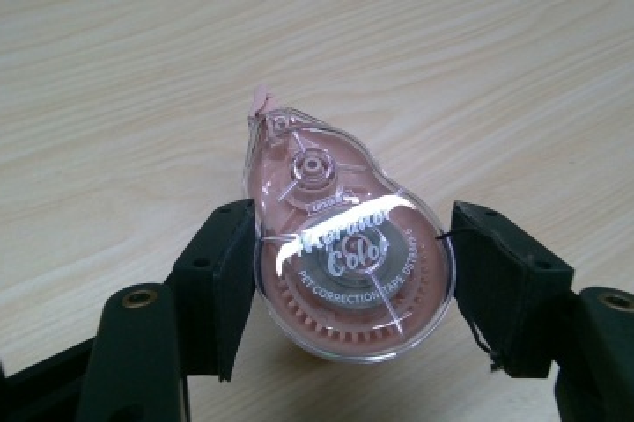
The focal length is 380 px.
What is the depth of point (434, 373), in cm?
12.6
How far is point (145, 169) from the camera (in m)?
0.16
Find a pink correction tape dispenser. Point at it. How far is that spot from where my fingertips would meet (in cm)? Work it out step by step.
Where the fingertips would meet: at (355, 236), depth ≈ 11.4 cm
Pink correction tape dispenser: at (354, 264), depth ≈ 8.8 cm
Ahead = object depth − fingertip depth = 8.8 − 11.4 = -2.6 cm
Right of the fingertips ≈ -0.2 cm
Down from the fingertips ≈ 0.5 cm
Straight-line distance = √(ahead² + right² + down²) = √((-2.6)² + (-0.2)² + 0.5²) = 2.7 cm
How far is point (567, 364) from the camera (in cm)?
6.9
